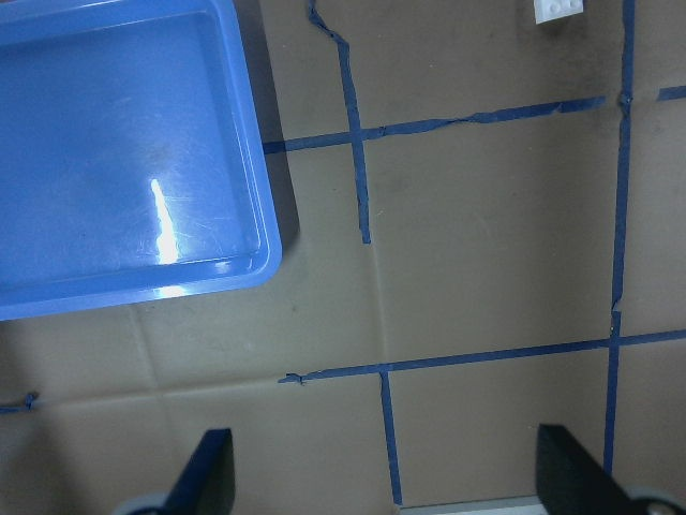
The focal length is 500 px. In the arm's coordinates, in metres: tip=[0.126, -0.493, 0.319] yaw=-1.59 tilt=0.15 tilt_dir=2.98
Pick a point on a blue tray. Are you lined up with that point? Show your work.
Blue tray: at (136, 195)
Going straight down, the gripper lands at: (364, 228)
Gap right in the image ≈ -0.214 m
Gap up in the image ≈ 0.036 m
Image right, in the arm's axes = (cos(yaw), sin(yaw)) = (cos(-1.59), sin(-1.59)) = (-0.019, -1.000)
Image up, in the arm's axes = (-sin(yaw), cos(yaw)) = (1.000, -0.019)
Move = gap right × image right + gap up × image up = -0.214 × (-0.019, -1.000) + 0.036 × (1.000, -0.019) = (0.040, 0.213) m
Target = tip + move = (0.126, -0.493) + (0.040, 0.213) = (0.166, -0.280) m
Distance to move = √(0.040² + 0.213²) = 0.217 m
Lined up (within 0.02 m)? 0.217 ≥ 0.02, so no
